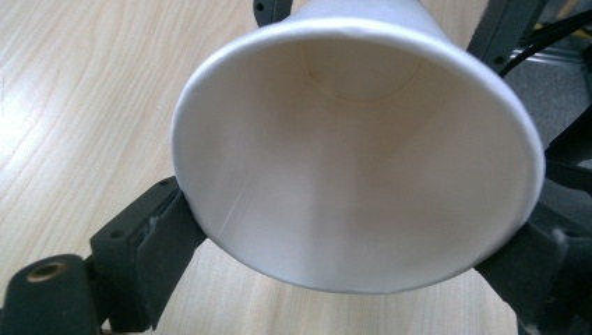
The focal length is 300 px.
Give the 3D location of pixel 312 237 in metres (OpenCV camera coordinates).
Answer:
(0.005, 0.023, 0.100)

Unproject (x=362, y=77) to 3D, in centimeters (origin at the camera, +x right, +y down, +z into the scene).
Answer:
(3.0, -4.1, 13.8)

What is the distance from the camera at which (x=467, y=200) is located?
0.081 m

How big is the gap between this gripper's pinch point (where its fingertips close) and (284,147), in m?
0.021

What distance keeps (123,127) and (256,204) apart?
192mm

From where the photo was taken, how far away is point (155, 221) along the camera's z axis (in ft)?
0.235

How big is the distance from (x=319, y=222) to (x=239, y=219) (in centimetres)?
2.8

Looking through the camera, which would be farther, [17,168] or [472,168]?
[17,168]

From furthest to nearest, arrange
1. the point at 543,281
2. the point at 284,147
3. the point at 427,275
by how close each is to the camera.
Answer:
the point at 284,147
the point at 427,275
the point at 543,281

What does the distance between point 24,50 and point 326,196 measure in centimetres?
31.2

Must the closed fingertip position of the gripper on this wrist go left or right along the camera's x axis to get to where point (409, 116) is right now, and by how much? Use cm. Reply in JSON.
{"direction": "right", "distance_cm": 3.4}

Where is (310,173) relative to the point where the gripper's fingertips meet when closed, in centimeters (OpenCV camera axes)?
(-0.4, -0.5, 0.5)

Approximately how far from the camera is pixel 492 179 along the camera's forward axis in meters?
0.073

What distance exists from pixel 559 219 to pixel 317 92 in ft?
0.348

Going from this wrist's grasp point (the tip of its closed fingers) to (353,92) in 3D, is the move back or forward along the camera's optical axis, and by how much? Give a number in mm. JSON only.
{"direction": "forward", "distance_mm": 36}

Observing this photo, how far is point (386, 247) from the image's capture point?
95mm

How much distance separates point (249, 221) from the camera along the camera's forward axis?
0.312ft

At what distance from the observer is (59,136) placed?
0.233m

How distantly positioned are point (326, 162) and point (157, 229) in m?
0.071

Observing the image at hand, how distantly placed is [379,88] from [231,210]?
9.1cm

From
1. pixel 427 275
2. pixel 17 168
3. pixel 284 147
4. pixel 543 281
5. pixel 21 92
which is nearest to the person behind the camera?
pixel 543 281

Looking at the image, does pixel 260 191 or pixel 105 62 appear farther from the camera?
pixel 105 62

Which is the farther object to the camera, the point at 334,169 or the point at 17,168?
the point at 17,168

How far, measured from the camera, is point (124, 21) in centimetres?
28.3

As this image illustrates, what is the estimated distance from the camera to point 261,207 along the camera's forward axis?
99mm

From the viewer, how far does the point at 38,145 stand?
0.229 meters

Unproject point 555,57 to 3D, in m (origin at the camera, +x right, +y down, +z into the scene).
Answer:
(0.918, -0.390, 1.067)
